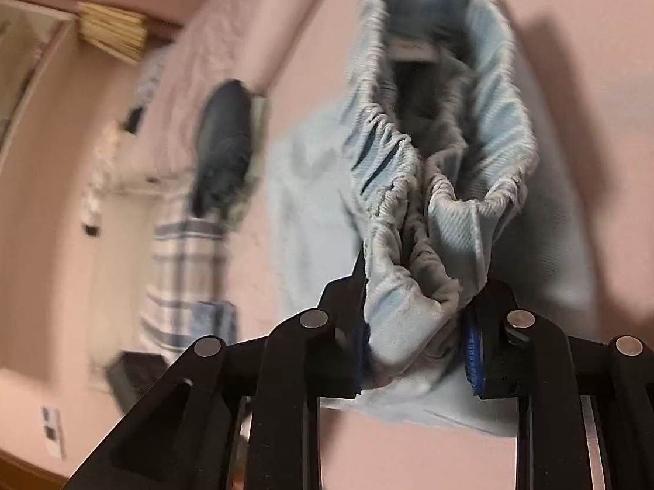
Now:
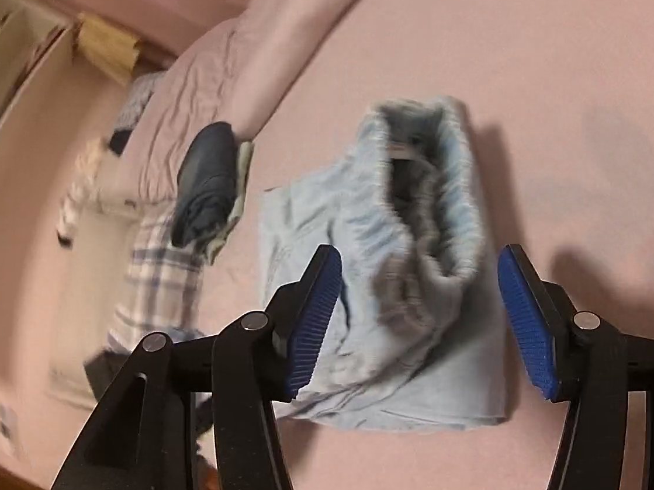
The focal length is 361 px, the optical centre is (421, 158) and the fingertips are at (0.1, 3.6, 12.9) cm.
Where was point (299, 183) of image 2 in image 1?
[308, 124]
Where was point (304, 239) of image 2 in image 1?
[318, 189]
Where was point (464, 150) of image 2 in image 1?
[507, 30]
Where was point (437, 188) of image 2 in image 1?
[470, 91]
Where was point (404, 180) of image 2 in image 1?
[428, 89]
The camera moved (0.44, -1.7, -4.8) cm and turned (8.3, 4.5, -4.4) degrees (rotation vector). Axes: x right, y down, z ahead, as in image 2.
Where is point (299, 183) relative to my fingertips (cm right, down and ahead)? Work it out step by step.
Same point in image 1: (308, 124)
Lens distortion: small
Corrected for the turn = (308, 124) rotated by (-8.3, -4.5, 4.4) degrees = (278, 166)
Disparity in x = 278 - 299 = -21 px
Pixels from centre = 278 - 421 = -143 px
Depth = (focal length × move right - pixels from centre × move ahead) / disparity = (361 × 0.44 - (-143) × (-4.8)) / (-21) = (158.84 - 686.4) / (-21) = -527.56 / (-21) = 25.1 cm
Right of the camera ≈ -8.8 cm
Down from the camera ≈ 1.8 cm
Offset = (right, down, depth) - fingertips = (-8.8, 1.8, 25.1) - (0.1, 3.6, 12.9) = (-8.9, -1.8, 12.2) cm
Would the fingertips close on that exact spot? no
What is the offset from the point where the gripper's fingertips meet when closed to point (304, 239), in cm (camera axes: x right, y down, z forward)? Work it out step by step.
Same point in image 1: (318, 189)
Lens distortion: too large to triangulate
Estimated depth ≈ 21.6 cm
Right of the camera ≈ -7.4 cm
Down from the camera ≈ 5.1 cm
Offset = (right, down, depth) - fingertips = (-7.4, 5.1, 21.6) - (0.1, 3.6, 12.9) = (-7.5, 1.5, 8.7) cm
Would the fingertips close on that exact spot? no
